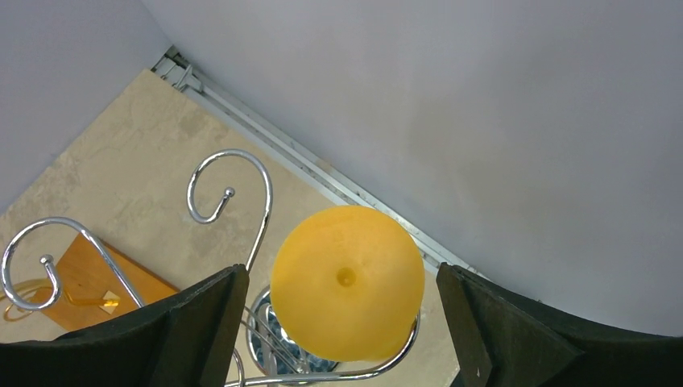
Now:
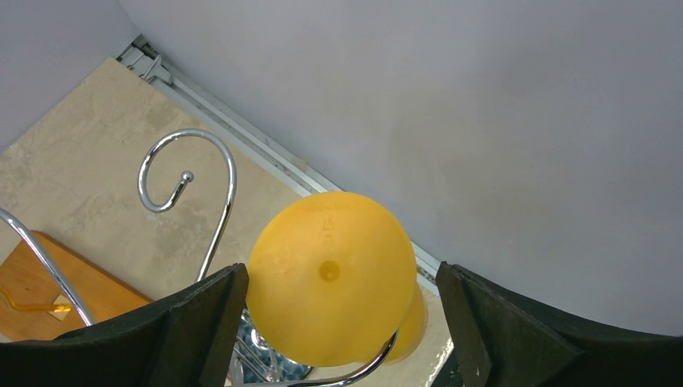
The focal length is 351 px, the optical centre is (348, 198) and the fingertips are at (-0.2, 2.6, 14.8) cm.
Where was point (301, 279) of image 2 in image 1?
[320, 283]
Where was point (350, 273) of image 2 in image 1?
[365, 279]
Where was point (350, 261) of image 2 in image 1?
[365, 268]
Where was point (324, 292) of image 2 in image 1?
[341, 295]
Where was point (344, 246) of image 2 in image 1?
[360, 254]
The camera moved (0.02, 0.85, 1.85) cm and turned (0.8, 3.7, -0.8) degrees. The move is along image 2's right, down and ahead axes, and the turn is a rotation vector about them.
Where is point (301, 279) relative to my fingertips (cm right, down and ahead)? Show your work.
Same point in image 1: (320, 283)
Lens distortion: small
Corrected for the turn = (320, 283) rotated by (-0.8, -3.7, 0.8) degrees = (296, 288)
Shift in y = 288 − 279 = 9 px, too small to triangulate
Estimated depth ≈ 13.1 cm
Right of the camera = (x − centre x) × depth ÷ focal length = (301 − 348) × 13.1 ÷ 351 = -1.8 cm
Down from the camera = (y − centre y) × depth ÷ focal length = (279 − 198) × 13.1 ÷ 351 = 3.0 cm
From the fingertips = (right, down, depth) − fingertips = (-1.8, 3.0, 13.1) − (-0.2, 2.6, 14.8) = (-1.6, 0.4, -1.7) cm
Would closing now pinch that exact spot? yes
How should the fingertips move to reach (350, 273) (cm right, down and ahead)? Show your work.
Same point in image 1: (365, 279)
Lens distortion: too large to triangulate
Estimated depth ≈ 13.0 cm
Right of the camera = (x − centre x) × depth ÷ focal length = (350 − 348) × 13.0 ÷ 351 = 0.1 cm
Down from the camera = (y − centre y) × depth ÷ focal length = (273 − 198) × 13.0 ÷ 351 = 2.8 cm
From the fingertips = (right, down, depth) − fingertips = (0.1, 2.8, 13.0) − (-0.2, 2.6, 14.8) = (0.3, 0.2, -1.8) cm
Would closing now pinch that exact spot? maybe
